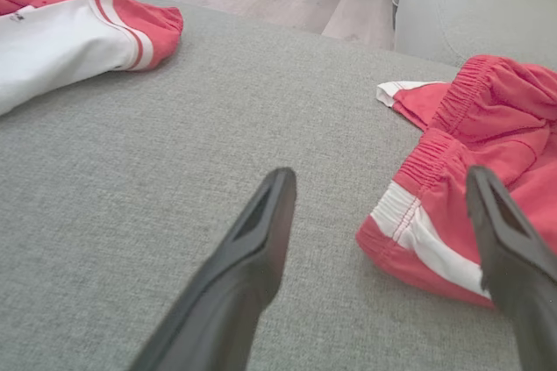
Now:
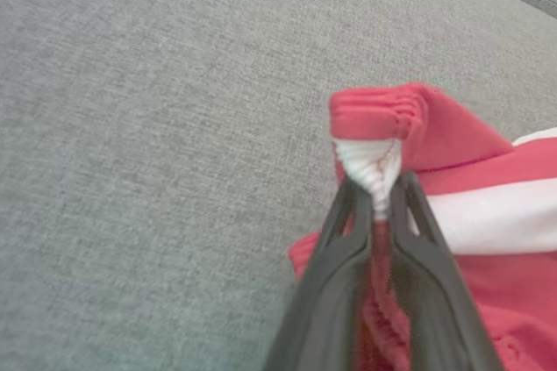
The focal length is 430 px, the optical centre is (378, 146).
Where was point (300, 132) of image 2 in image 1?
[392, 139]
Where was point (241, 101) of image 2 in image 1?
[361, 128]
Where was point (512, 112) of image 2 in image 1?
hidden
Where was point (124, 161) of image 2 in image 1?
[319, 149]
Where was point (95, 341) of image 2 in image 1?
[327, 203]
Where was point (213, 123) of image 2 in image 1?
[351, 136]
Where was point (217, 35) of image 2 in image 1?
[342, 105]
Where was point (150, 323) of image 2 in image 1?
[346, 199]
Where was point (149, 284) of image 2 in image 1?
[342, 188]
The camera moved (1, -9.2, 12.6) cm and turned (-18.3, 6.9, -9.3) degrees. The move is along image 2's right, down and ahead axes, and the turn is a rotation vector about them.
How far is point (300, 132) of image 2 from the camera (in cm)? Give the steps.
Match in image 1: (392, 139)
Lens distortion: small
Corrected for the turn = (392, 139) rotated by (18.3, -6.9, 9.3) degrees = (352, -6)
Parallax in y = -6 − 132 = -138 px
Pixels from centre = -6 − 146 = -152 px
Depth = (focal length × move down − pixels from centre × move ahead) / parallax = (430 × (-9.2) − (-152) × 12.6) / (-138) = (-3956 − (-1915.2)) / (-138) = -2040.8 / (-138) = 14.8 cm
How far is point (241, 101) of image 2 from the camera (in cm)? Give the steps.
Match in image 1: (361, 128)
Lens distortion: small
Corrected for the turn = (361, 128) rotated by (18.3, -6.9, 9.3) degrees = (321, -24)
Parallax in y = -24 − 101 = -125 px
Pixels from centre = -24 − 146 = -170 px
Depth = (focal length × move down − pixels from centre × move ahead) / parallax = (430 × (-9.2) − (-170) × 12.6) / (-125) = (-3956 − (-2142)) / (-125) = -1814 / (-125) = 14.5 cm
